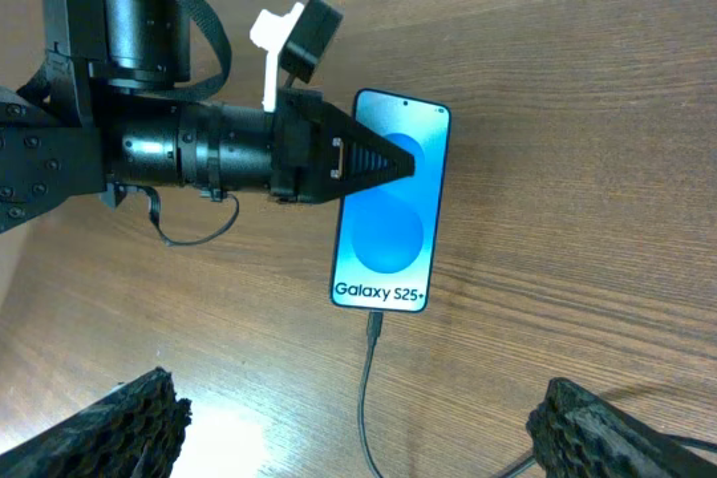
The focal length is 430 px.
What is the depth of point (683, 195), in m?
0.281
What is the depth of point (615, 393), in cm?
27.1
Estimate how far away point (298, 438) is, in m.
0.384
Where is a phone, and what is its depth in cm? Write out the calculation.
Location: (388, 213)
Edges: (377, 309), (404, 97)
Apparent size = sqrt((404 - 377)^2 + (309 - 97)^2) = 214 px
Real size ≈ 15.6 cm
Depth = focal length * real size / apparent size = 430 * 15.6 / 214 = 31.3 cm
